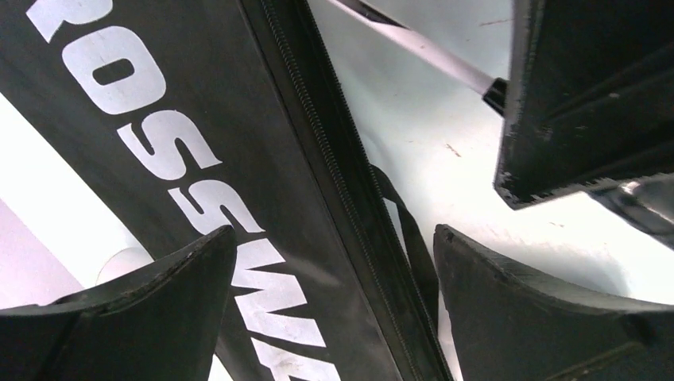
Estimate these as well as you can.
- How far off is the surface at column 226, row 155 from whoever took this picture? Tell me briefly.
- About 17.5 cm from the camera.
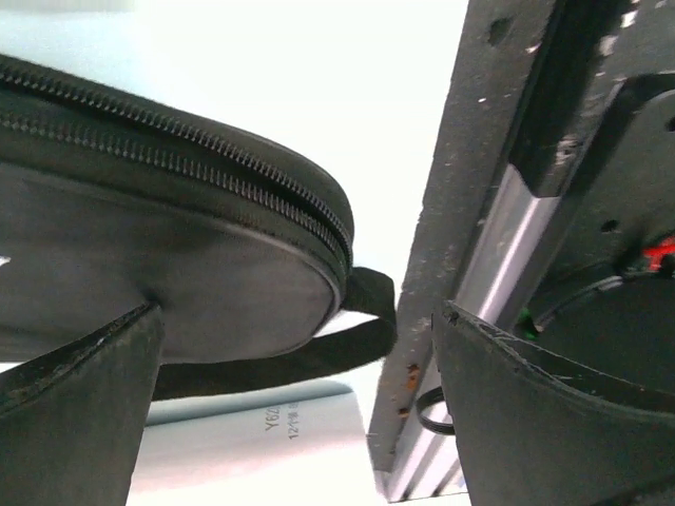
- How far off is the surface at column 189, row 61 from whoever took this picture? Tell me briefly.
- About 11.0 cm from the camera.
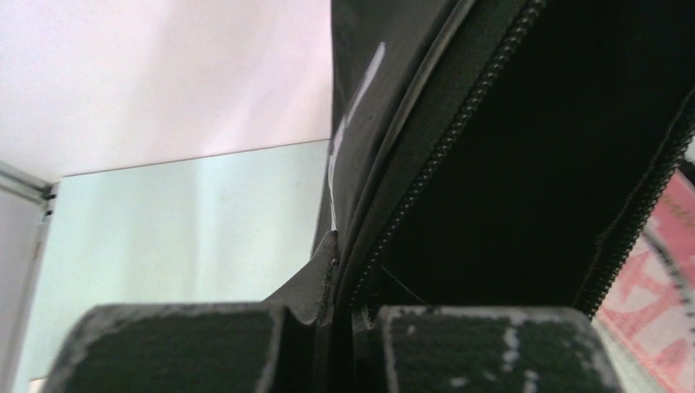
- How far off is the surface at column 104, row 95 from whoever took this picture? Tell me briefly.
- About 41.7 cm from the camera.
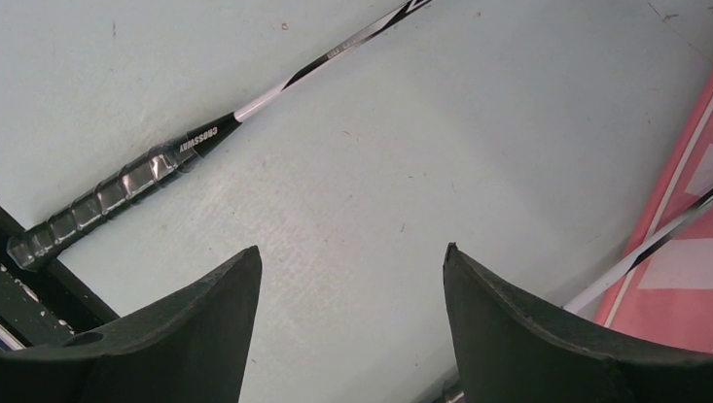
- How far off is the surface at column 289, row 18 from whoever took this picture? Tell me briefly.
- About 25.6 cm from the camera.
